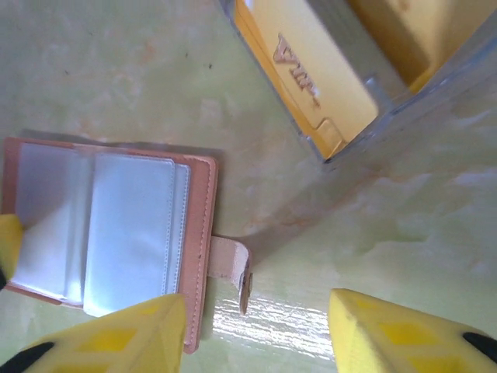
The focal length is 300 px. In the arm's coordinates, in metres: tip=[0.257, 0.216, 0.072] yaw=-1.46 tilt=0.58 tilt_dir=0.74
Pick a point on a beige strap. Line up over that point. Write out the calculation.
Beige strap: at (230, 258)
Where the gripper would land: (299, 264)
Gap right in the image ≈ -0.036 m
Gap up in the image ≈ 0.001 m
Image right, in the arm's axes = (cos(yaw), sin(yaw)) = (cos(-1.46), sin(-1.46)) = (0.111, -0.994)
Image up, in the arm's axes = (-sin(yaw), cos(yaw)) = (0.994, 0.111)
Move = gap right * image right + gap up * image up = -0.036 * (0.111, -0.994) + 0.001 * (0.994, 0.111) = (-0.003, 0.036) m
Goal = tip + move = (0.257, 0.216) + (-0.003, 0.036) = (0.254, 0.252) m
Distance to move = sqrt((-0.003)^2 + 0.036^2) = 0.036 m
Lined up already (within 0.02 m)? 0.036 >= 0.02, so no
